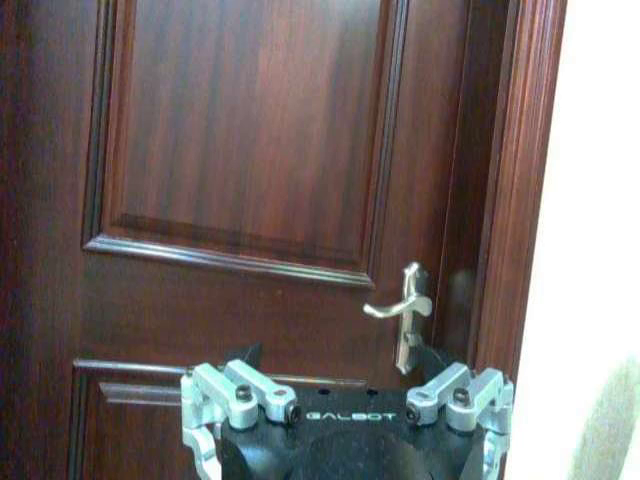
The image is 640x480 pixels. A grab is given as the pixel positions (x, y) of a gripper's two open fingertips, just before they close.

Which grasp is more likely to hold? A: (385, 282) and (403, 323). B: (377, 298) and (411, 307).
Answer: A

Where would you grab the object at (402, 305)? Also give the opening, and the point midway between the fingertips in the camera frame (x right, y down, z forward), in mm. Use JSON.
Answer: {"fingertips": [[392, 285], [393, 321]], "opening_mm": 46, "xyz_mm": [111, 77, 537]}

